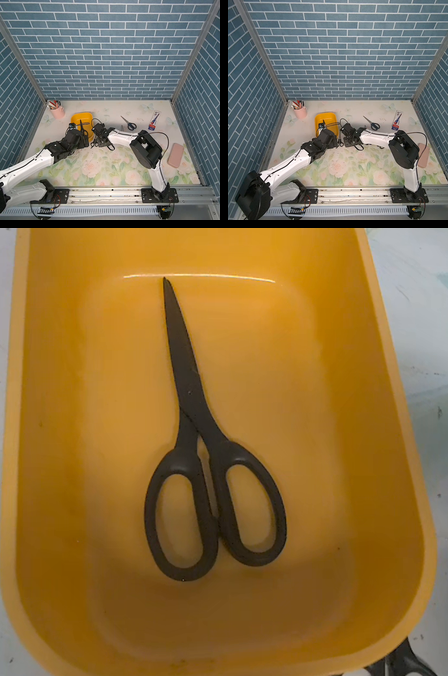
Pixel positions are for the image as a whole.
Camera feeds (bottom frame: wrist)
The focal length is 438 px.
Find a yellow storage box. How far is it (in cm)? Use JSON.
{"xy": [12, 424], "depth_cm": 16.5}
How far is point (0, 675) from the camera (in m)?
0.20
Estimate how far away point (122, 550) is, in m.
0.22
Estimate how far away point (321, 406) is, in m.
0.26
